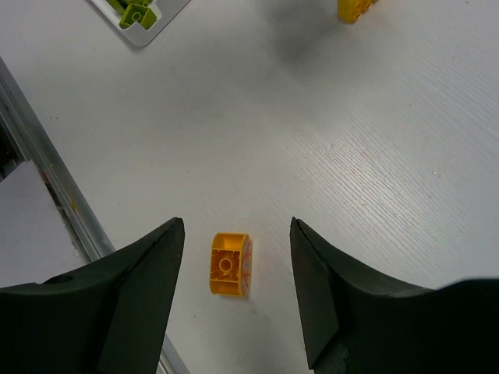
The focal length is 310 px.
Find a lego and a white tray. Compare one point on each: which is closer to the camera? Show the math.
Lego: at (231, 247), depth ≈ 30.6 cm
White tray: at (132, 34), depth ≈ 40.4 cm
Depths: 30.6 < 40.4
Closer to the camera: lego
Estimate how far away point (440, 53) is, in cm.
31.7
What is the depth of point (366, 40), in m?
0.341
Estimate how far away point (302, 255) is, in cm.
12.0
